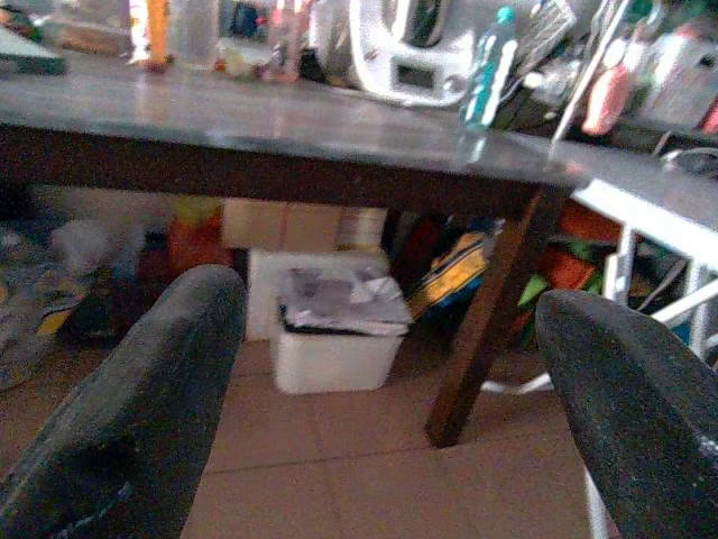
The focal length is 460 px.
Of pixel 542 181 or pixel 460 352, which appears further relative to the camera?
pixel 460 352

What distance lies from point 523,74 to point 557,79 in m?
0.09

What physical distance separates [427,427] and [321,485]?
0.30 metres

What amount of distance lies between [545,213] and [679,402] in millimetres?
776

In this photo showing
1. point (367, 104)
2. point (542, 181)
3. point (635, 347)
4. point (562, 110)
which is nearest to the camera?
point (635, 347)

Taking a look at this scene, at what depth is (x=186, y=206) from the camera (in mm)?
1108

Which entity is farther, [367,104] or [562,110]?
[562,110]

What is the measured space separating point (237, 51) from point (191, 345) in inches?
36.26

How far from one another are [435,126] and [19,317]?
0.90 m

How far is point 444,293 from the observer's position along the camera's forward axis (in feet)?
3.89

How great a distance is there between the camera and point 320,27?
1.07 metres

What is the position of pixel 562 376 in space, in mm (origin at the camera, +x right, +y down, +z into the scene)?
(41, 22, 93)

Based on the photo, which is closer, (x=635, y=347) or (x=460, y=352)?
(x=635, y=347)

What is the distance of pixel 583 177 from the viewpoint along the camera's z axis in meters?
0.74

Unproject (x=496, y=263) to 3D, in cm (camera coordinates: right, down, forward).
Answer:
(25.5, -1.3, 86.1)

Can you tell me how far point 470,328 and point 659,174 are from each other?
0.48 m

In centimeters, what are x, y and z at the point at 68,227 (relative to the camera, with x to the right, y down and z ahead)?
(-68.4, -10.0, 105.3)

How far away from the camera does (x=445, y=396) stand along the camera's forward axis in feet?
3.35

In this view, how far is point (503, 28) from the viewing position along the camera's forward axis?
84.9 cm

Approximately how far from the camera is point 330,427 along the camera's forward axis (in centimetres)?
107.1

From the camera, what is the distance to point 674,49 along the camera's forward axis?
1058mm

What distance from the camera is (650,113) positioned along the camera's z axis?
1.13m

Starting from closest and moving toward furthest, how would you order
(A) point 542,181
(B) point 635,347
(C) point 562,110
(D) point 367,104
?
(B) point 635,347 → (A) point 542,181 → (D) point 367,104 → (C) point 562,110
